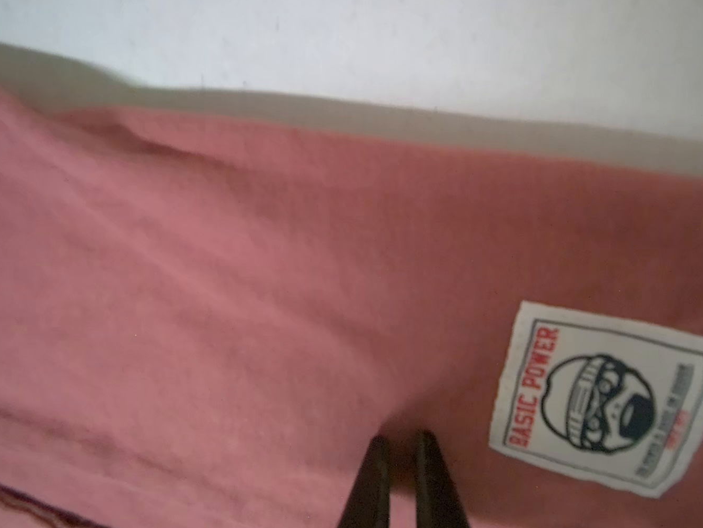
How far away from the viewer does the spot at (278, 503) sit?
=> Around 10.6 cm.
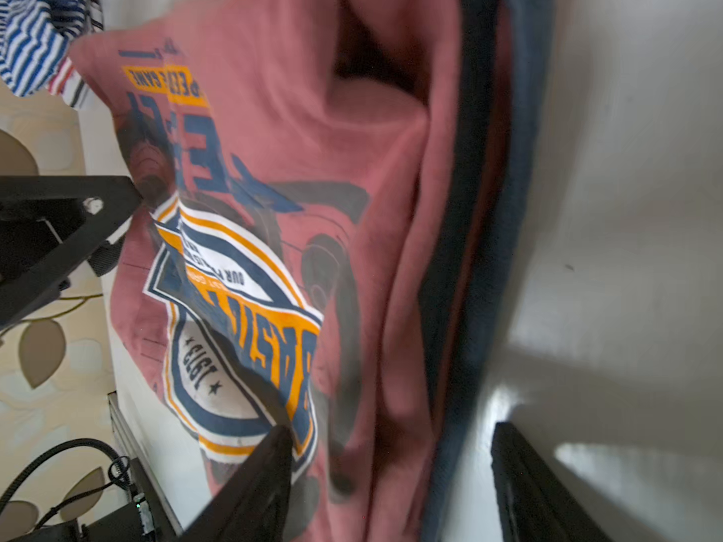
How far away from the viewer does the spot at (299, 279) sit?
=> Around 13.0 cm.
